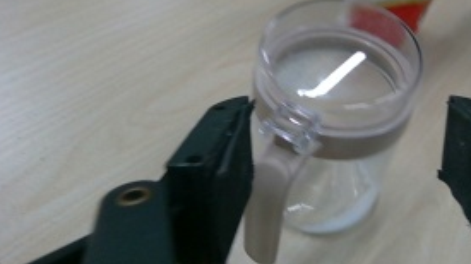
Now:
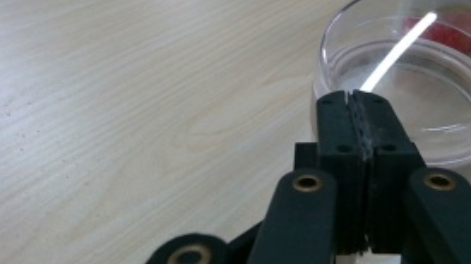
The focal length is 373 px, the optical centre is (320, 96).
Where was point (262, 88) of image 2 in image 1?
[216, 72]
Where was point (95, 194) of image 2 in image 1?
[51, 168]
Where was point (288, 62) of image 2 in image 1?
[242, 48]
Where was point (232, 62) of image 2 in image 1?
[187, 47]
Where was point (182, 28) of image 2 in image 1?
[139, 12]
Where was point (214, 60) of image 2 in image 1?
[171, 45]
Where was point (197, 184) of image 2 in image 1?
[152, 159]
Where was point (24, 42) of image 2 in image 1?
out of view
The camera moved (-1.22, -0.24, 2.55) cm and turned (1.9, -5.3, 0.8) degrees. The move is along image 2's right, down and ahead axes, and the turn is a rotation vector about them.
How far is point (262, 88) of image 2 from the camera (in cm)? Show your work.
Same point in image 1: (216, 72)
Lens distortion: small
Without the rotation = (216, 72) rotated by (-1.9, 5.3, -0.8) degrees = (252, 86)
Parallax in x = 252 - 262 = -10 px
Pixels from centre = 252 - 320 = -68 px
Depth = (focal length * move right - pixels from centre * move ahead) / parallax = (373 * (-1.22) - (-68) * 2.55) / (-10) = (-455.06 - (-173.4)) / (-10) = -281.66 / (-10) = 28.2 cm
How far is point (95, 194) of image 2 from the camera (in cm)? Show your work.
Same point in image 1: (51, 168)
Lens distortion: small
Without the rotation = (51, 168) rotated by (-1.9, 5.3, -0.8) degrees = (100, 180)
Parallax in y = 180 - 194 = -14 px
Pixels from centre = 180 - 96 = 84 px
Depth = (focal length * move down - pixels from centre * move ahead) / parallax = (373 * (-0.24) - 84 * 2.55) / (-14) = (-89.52 - 214.2) / (-14) = -303.72 / (-14) = 21.7 cm
